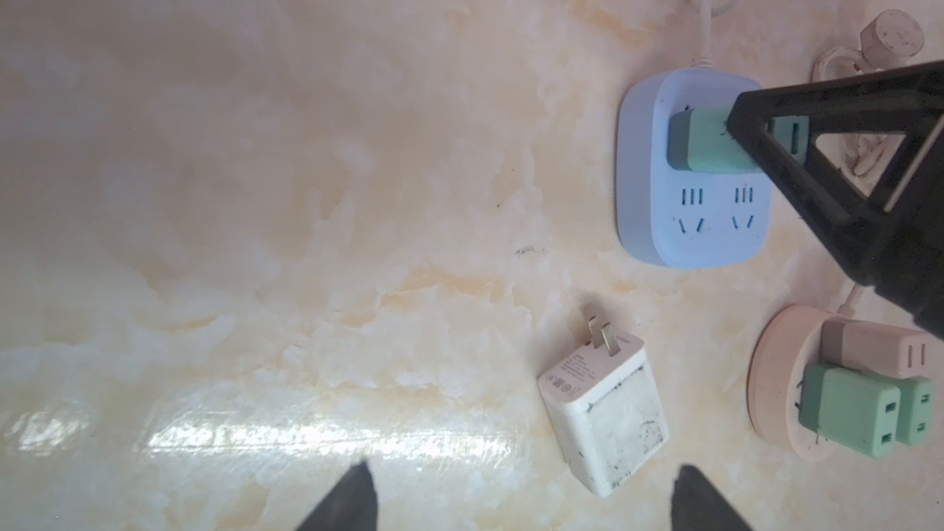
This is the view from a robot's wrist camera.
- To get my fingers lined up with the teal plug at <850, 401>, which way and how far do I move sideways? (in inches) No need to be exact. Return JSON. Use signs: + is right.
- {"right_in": 8}
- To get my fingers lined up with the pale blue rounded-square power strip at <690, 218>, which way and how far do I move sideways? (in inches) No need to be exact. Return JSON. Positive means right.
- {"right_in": 3}
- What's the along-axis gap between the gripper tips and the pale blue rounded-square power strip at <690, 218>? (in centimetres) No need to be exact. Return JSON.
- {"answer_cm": 15}
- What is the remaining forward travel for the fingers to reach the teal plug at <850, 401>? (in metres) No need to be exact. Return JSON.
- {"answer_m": 0.14}
